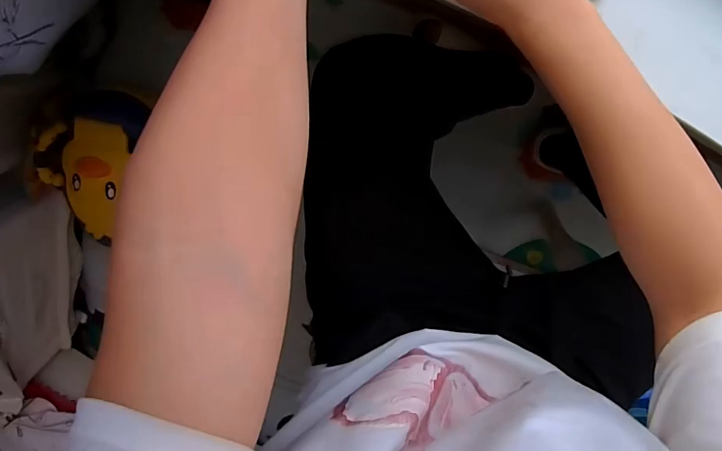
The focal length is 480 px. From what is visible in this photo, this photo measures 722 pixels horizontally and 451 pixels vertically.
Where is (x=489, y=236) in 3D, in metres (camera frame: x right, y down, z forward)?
(0.285, 0.025, 1.034)

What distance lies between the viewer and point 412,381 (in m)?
0.311

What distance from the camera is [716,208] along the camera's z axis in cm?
23.3

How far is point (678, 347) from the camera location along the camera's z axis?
232mm

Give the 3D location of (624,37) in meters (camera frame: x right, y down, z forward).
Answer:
(0.195, -0.142, 0.296)

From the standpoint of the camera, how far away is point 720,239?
9.09 inches

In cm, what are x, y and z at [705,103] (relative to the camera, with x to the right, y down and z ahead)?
(28.1, -9.9, 30.6)

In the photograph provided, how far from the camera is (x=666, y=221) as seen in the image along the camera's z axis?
0.246 meters

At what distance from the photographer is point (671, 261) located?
0.815 feet

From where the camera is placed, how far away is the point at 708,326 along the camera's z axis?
22.0 centimetres

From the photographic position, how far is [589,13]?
241mm

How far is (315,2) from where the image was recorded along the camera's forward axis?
0.846 m
